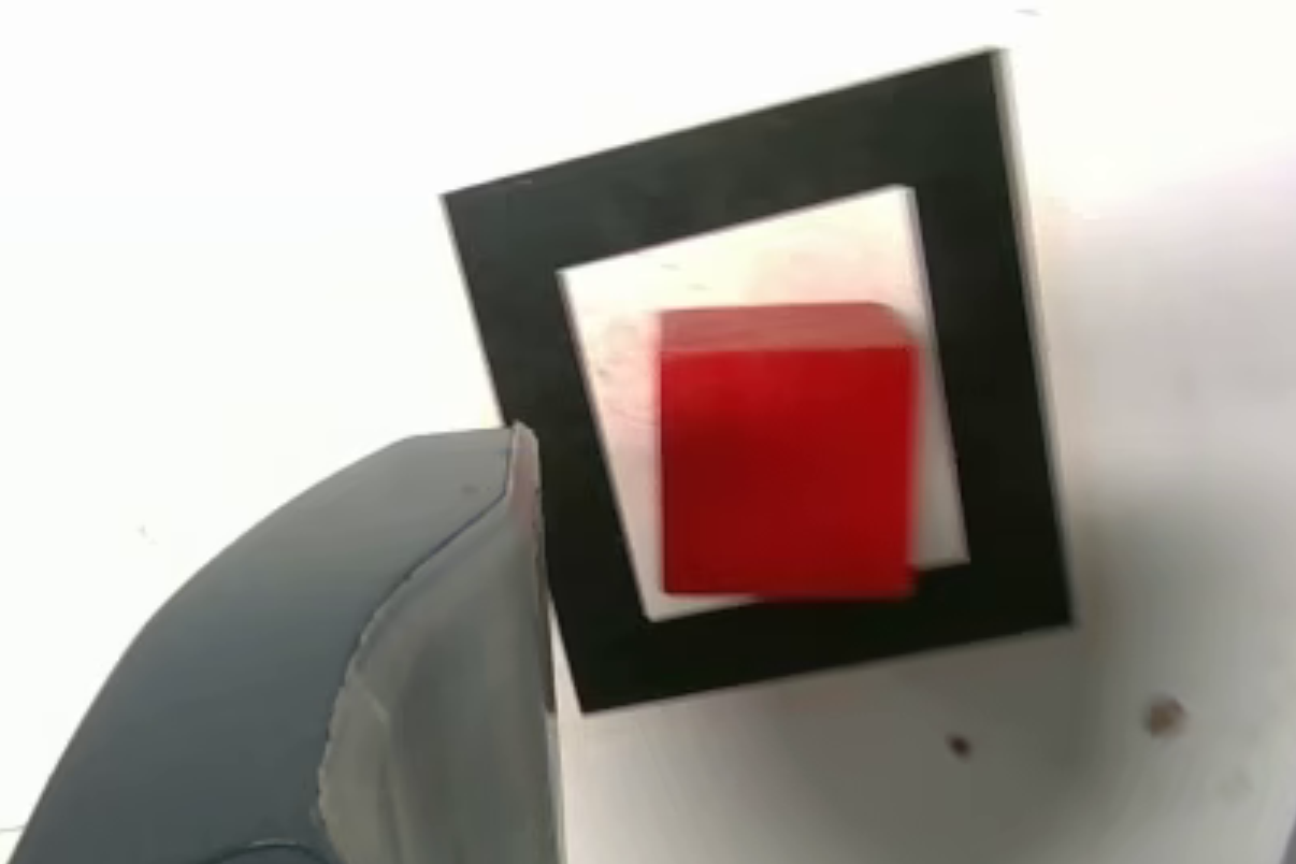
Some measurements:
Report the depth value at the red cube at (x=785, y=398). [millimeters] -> Maybe 193 mm.
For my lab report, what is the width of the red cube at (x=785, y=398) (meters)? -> Something like 0.039 m.
